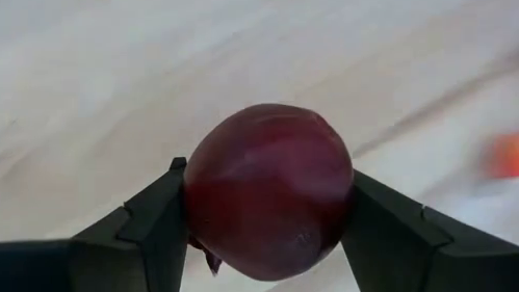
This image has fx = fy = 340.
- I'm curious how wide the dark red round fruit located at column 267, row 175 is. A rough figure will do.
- Somewhere near 4 cm.
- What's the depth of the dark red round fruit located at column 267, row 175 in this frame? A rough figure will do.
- Looks like 8 cm.
